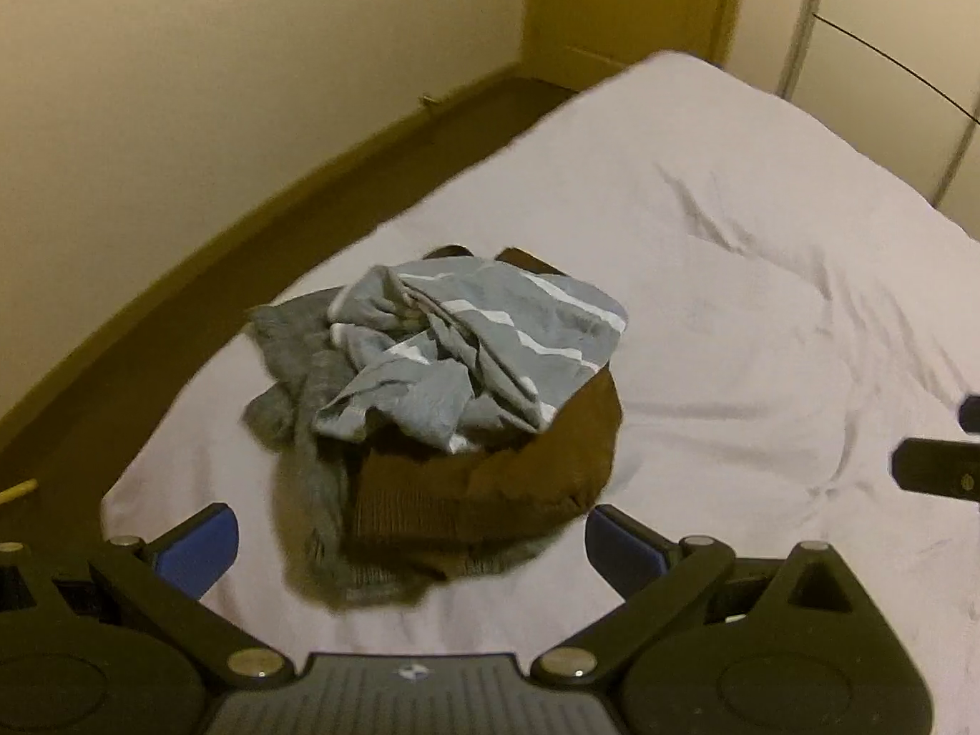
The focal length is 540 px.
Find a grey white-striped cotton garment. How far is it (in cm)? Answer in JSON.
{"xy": [468, 352], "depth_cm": 32.4}
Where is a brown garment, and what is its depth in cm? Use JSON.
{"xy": [428, 510], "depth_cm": 28.1}
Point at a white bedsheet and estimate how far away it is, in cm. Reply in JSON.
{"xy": [810, 316], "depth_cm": 49.7}
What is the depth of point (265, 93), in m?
1.16
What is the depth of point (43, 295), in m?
1.03
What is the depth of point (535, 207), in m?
0.52
